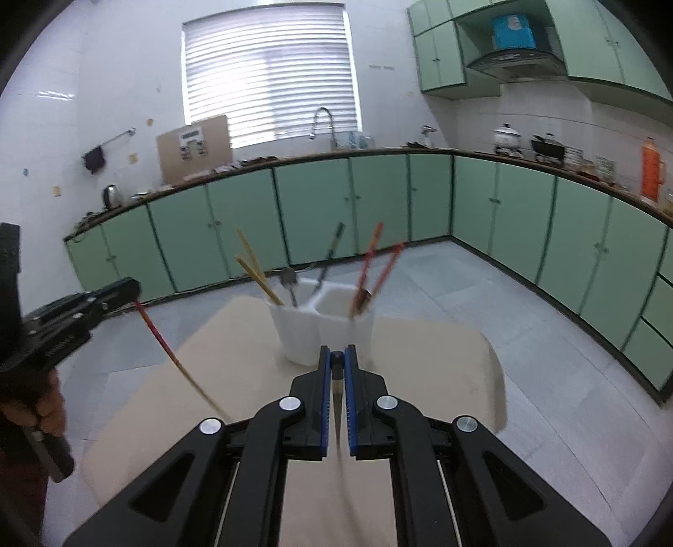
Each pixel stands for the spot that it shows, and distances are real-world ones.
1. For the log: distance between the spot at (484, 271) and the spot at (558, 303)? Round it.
60cm
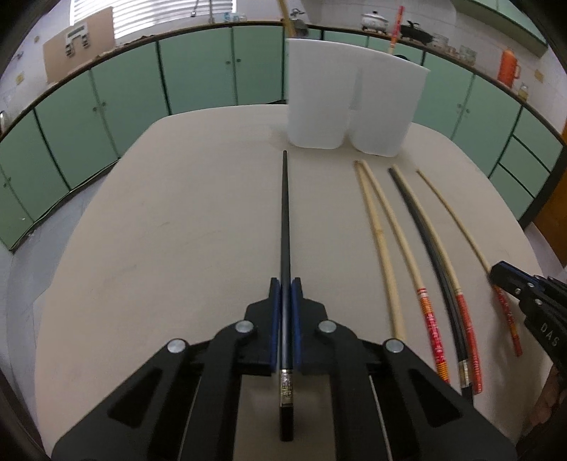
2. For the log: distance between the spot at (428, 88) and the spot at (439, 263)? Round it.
157cm
